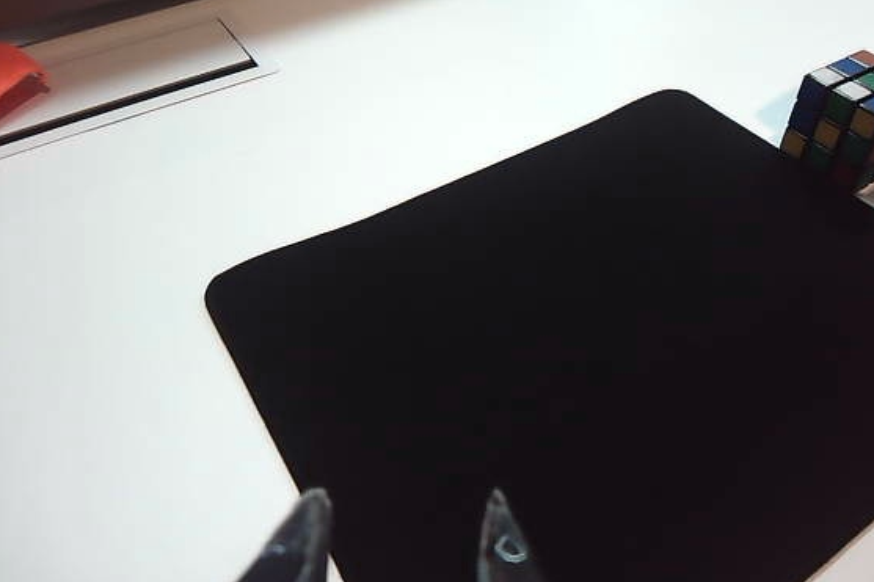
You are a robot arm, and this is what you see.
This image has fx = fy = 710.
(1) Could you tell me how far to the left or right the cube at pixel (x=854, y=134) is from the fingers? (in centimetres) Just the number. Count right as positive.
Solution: +23.5
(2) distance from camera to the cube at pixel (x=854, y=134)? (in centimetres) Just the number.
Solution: 43.3
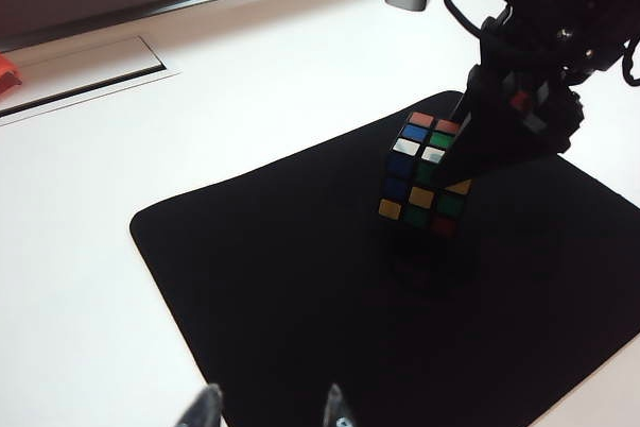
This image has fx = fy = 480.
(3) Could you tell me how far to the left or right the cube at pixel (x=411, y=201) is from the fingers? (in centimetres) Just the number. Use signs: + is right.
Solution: +7.3
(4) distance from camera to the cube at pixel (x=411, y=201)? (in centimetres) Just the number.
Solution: 34.9
